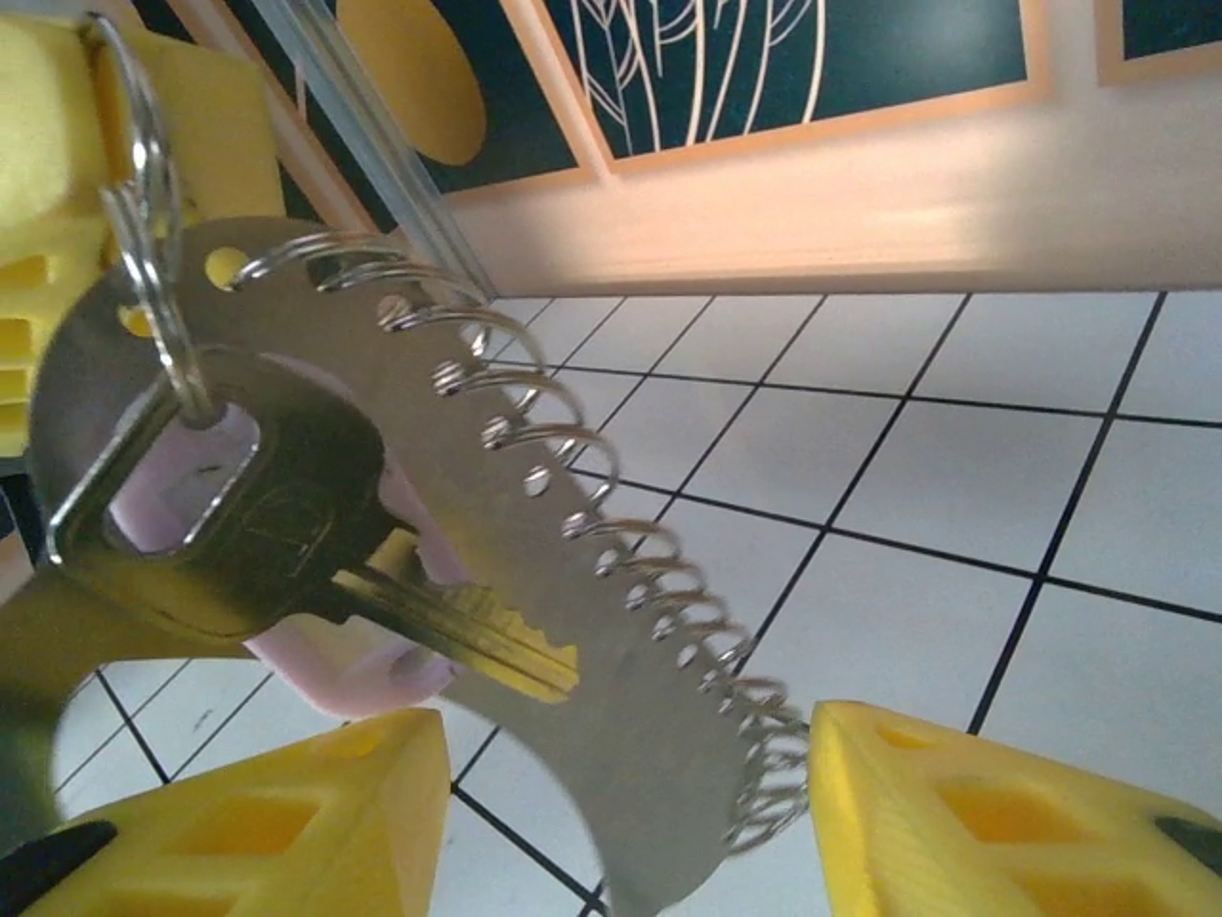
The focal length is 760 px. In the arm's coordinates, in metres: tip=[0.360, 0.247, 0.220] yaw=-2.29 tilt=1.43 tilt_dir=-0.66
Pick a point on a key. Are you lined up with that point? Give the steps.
Key: pixel (319, 476)
Going straight down, the gripper lands: below the picture
Gap right in the picture ≈ -0.007 m
Gap up in the picture ≈ -0.001 m
Picture right, in the arm's axes = (cos(yaw), sin(yaw)) = (cos(-2.29), sin(-2.29)) = (-0.659, -0.752)
Picture up, in the arm's axes = (-sin(yaw), cos(yaw)) = (0.752, -0.659)
Move = gap right × picture right + gap up × picture up = -0.007 × (-0.659, -0.752) + (-0.001) × (0.752, -0.659) = (0.004, 0.006) m
New position = tip + move = (0.360, 0.247) + (0.004, 0.006) = (0.364, 0.253) m
Distance to move = √(0.004² + 0.006²) = 0.007 m
Lined up (within 0.02 m)? 0.007 < 0.02, so yes
